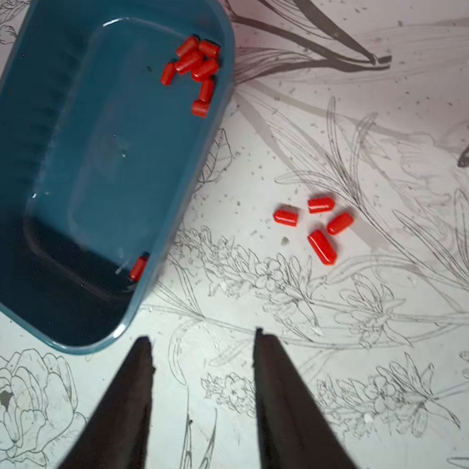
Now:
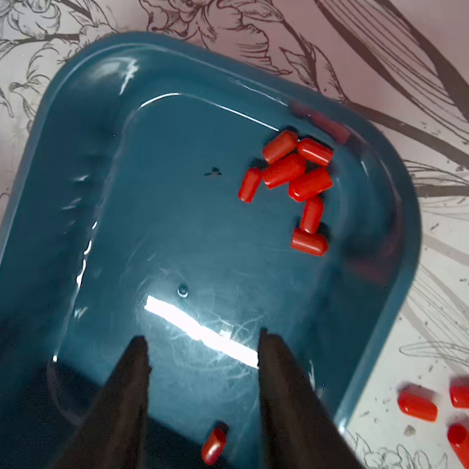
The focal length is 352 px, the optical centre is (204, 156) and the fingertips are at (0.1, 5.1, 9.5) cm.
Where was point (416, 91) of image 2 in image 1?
[276, 4]
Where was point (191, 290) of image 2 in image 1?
[128, 153]
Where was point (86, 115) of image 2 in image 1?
[62, 23]
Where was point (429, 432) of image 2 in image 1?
[297, 239]
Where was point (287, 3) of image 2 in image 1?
out of view
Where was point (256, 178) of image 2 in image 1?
[172, 68]
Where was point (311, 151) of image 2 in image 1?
[205, 47]
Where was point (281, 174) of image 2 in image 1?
[186, 63]
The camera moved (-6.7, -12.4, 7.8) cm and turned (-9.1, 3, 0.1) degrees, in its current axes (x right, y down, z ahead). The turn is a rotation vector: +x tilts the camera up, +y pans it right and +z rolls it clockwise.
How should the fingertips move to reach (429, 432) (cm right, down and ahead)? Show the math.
In image 1: (297, 239)
Lens distortion: small
Corrected for the turn = (297, 239) rotated by (9.1, -3, -0.1) degrees = (276, 181)
Parallax in y = 181 - 432 = -251 px
Pixels from centre = 181 - 156 = 25 px
Depth = (focal length * move down - pixels from centre * move ahead) / parallax = (352 * (-12.4) - 25 * 7.8) / (-251) = (-4364.8 - 195) / (-251) = -4559.8 / (-251) = 18.2 cm
Right of the camera: about 11.7 cm
Down from the camera: about 13.4 cm
Offset = (right, down, depth) - fingertips = (11.7, 13.4, 18.2) - (0.1, 5.1, 9.5) = (11.6, 8.3, 8.7) cm
Would closing now pinch that exact spot? no
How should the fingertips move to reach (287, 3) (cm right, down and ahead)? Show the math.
In image 1: out of view, so can't triangulate
Estimated depth: about 19.3 cm
Right of the camera: about 4.5 cm
Down from the camera: about -7.8 cm
Offset = (right, down, depth) - fingertips = (4.5, -7.8, 19.3) - (0.1, 5.1, 9.5) = (4.4, -12.9, 9.8) cm
Would closing now pinch that exact spot? no
